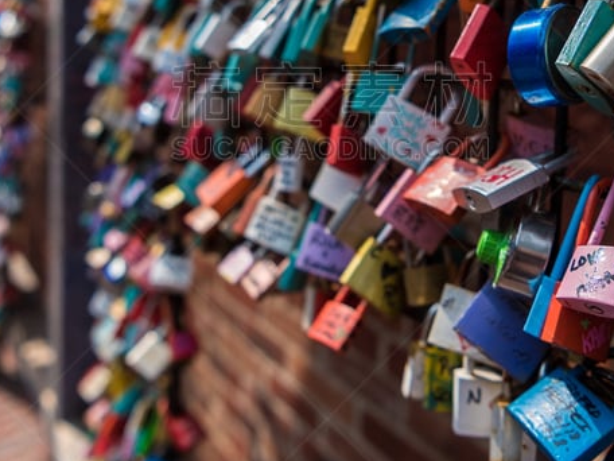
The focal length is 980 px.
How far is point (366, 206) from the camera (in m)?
0.54
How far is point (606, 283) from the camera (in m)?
0.36
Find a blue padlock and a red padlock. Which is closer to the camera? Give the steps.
Blue padlock: at (559, 264), depth ≈ 40.1 cm
Red padlock: at (481, 53), depth ≈ 44.5 cm
Depths: 40.1 < 44.5
Answer: blue padlock
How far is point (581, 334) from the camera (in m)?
0.39
